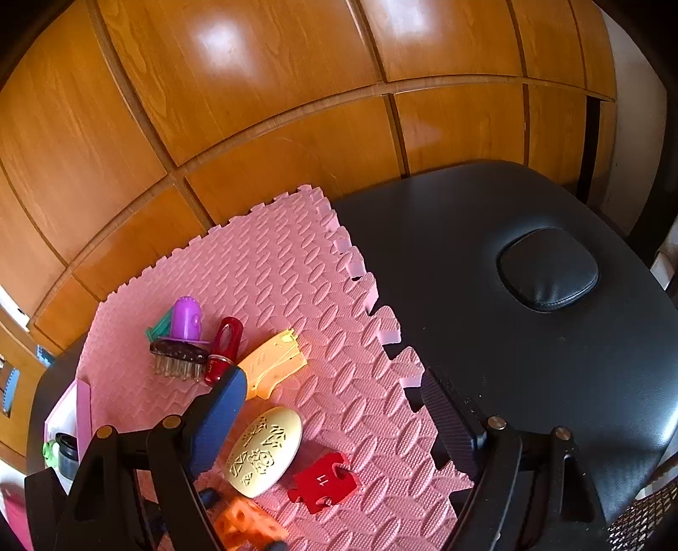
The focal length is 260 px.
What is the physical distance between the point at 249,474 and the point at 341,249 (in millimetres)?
246

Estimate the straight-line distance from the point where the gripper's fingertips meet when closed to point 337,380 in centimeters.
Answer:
7.5

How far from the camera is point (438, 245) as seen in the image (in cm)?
29.5

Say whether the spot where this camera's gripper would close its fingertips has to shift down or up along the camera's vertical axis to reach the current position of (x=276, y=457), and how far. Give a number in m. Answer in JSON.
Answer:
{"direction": "down", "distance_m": 0.070}

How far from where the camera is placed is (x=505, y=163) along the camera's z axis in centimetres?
38.0

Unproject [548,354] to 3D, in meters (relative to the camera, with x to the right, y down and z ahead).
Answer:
(0.198, 0.054, 0.174)

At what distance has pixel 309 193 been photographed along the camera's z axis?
0.412 metres

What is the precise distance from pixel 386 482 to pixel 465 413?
0.337 feet

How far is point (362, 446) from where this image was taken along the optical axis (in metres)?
0.158

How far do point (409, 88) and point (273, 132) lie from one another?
10.08 inches

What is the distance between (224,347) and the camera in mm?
223

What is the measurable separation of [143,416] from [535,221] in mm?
567

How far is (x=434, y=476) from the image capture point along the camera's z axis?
13.0 cm

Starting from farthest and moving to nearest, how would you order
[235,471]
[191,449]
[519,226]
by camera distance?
[519,226], [235,471], [191,449]

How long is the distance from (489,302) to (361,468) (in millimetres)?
194

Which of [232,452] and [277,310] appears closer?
[232,452]

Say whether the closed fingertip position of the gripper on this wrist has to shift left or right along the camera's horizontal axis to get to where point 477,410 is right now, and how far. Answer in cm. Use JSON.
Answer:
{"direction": "right", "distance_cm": 4.9}

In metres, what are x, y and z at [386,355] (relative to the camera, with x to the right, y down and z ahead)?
(0.042, 0.048, 0.200)

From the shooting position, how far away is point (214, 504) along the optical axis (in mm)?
135

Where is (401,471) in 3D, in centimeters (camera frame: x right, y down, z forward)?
(4.4, 11.5, 13.9)

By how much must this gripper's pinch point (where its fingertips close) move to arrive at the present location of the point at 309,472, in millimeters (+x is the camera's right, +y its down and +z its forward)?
(-17, 78, 12)

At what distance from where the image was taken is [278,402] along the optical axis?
199 mm

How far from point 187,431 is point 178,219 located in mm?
464

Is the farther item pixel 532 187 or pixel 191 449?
pixel 532 187

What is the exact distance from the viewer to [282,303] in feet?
0.884

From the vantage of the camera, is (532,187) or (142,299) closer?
(532,187)

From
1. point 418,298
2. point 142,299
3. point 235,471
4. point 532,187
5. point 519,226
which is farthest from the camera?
point 142,299
